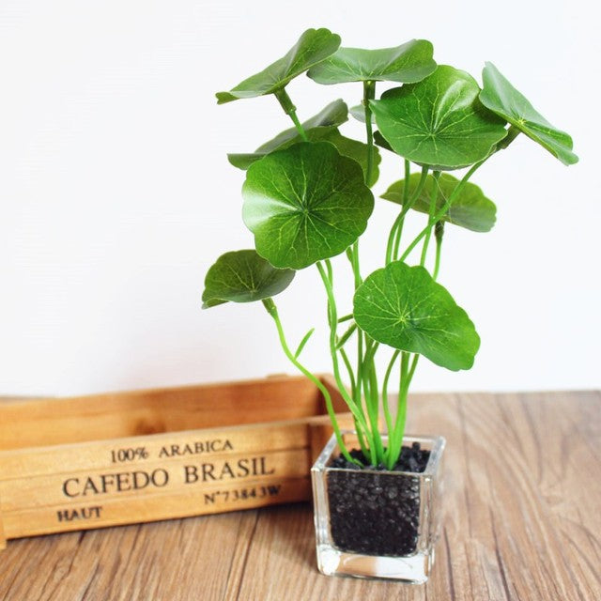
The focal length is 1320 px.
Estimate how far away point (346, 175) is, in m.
0.641
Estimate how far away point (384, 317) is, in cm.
64.9
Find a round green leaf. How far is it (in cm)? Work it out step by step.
Pixel: (321, 136)
Edges: (227, 155), (377, 151)
Apparent size = sqrt((377 - 227)^2 + (155 - 151)^2) = 150 px
True size: about 7.9 cm
Depth = focal length * true size / apparent size = 1320 * 7.9 / 150 = 69.5 cm
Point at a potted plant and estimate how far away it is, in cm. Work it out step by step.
Pixel: (387, 300)
Edges: (368, 574), (379, 52)
Apparent size = sqrt((379 - 368)^2 + (574 - 52)^2) = 522 px
True size: about 25.8 cm
Depth = focal length * true size / apparent size = 1320 * 25.8 / 522 = 65.2 cm
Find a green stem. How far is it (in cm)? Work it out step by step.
Pixel: (335, 353)
Edges: (318, 263), (371, 447)
Apparent size = sqrt((371 - 318)^2 + (447 - 263)^2) = 191 px
True size: about 10.0 cm
Depth = focal length * true size / apparent size = 1320 * 10.0 / 191 = 69.1 cm
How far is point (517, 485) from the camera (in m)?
0.827
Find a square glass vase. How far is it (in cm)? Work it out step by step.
Pixel: (377, 514)
Edges: (318, 566), (444, 444)
Apparent size = sqrt((444 - 318)^2 + (566 - 444)^2) = 175 px
True size: about 9.4 cm
Depth = focal length * true size / apparent size = 1320 * 9.4 / 175 = 70.9 cm
